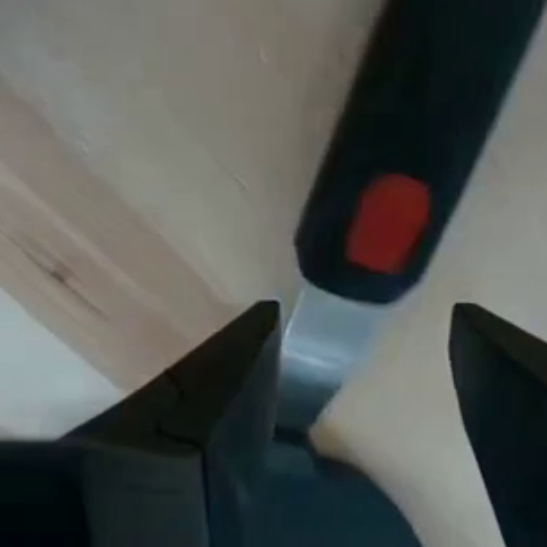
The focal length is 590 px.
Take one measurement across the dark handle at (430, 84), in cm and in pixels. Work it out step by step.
Real size: about 2.3 cm
Edges: (366, 57), (495, 112)
Size in the image = sqrt((495 - 366)^2 + (112 - 57)^2) = 140 px
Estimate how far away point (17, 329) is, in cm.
14.1
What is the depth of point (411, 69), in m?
0.093
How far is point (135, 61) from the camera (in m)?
0.110
